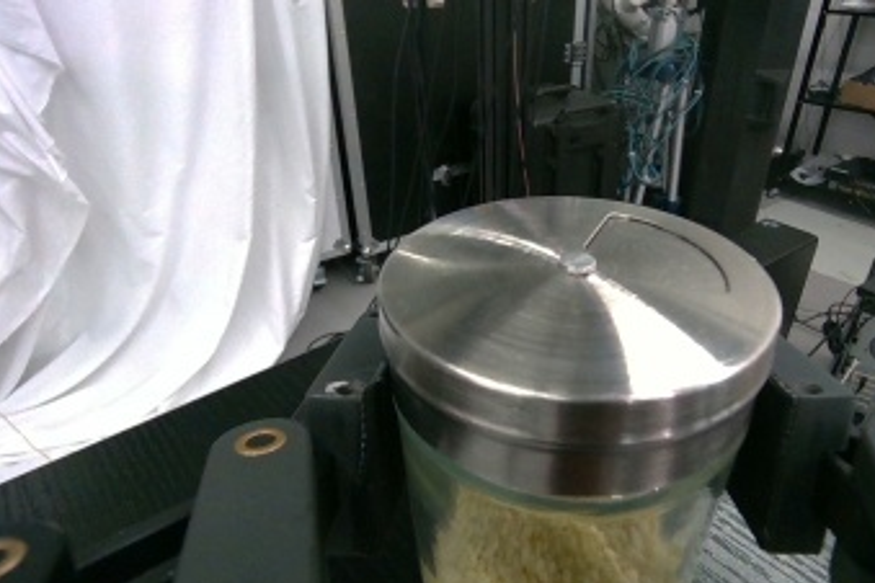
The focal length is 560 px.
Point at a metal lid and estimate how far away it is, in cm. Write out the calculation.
Position in the image: (579, 326)
Endpoints: (385, 345), (770, 345)
Apparent size = 770 - 385 = 385 px
Real size ≈ 4.8 cm
Distance = focal length × real size / apparent size = 560 × 4.8 / 385 = 7.0 cm
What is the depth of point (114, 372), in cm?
146.0
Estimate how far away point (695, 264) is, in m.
0.08
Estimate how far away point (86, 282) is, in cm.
141.8
